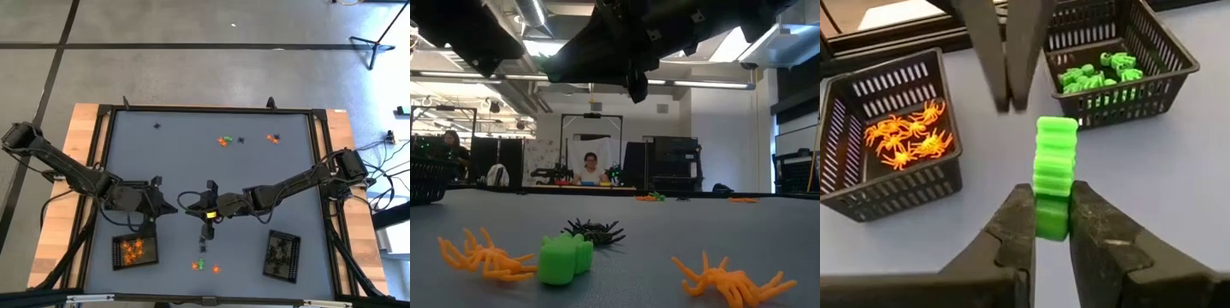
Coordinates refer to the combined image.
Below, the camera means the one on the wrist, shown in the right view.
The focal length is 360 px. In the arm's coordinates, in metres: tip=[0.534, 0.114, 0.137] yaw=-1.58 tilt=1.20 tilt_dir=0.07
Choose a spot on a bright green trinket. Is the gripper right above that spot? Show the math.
Bright green trinket: pixel (1055, 152)
Spot straight below the gripper: (1050, 205)
Gap right in the picture: about 0.004 m
Gap up in the picture: about 0.003 m
Picture right, in the arm's axes = (cos(yaw), sin(yaw)) = (cos(-1.58), sin(-1.58)) = (-0.009, -1.000)
Picture up, in the arm's axes = (-sin(yaw), cos(yaw)) = (1.000, -0.009)
Move = gap right * picture right + gap up * picture up = 0.004 * (-0.009, -1.000) + 0.003 * (1.000, -0.009) = (0.003, -0.004) m
Target = tip + move = (0.534, 0.114) + (0.003, -0.004) = (0.537, 0.110) m
Distance to move = sqrt(0.003^2 + (-0.004)^2) = 0.005 m
Lined up (within 0.02 m)? 0.005 < 0.02, so yes
